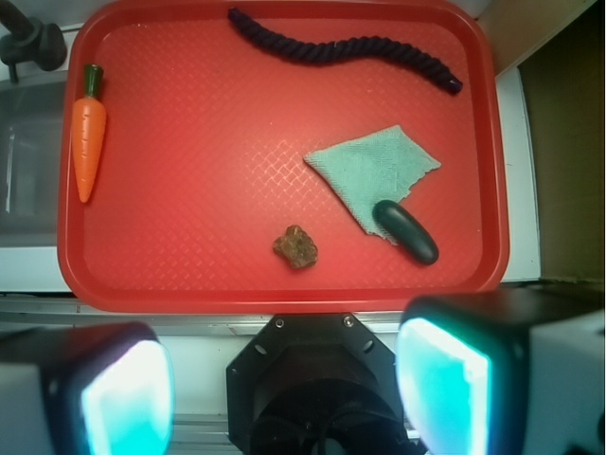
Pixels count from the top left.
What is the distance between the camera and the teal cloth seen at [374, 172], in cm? 29 cm
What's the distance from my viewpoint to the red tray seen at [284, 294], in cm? 28 cm
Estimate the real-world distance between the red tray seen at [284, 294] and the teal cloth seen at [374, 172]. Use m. 0.14 m
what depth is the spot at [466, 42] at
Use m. 0.30 m
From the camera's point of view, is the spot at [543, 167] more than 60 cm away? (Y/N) N
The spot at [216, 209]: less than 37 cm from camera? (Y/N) Y
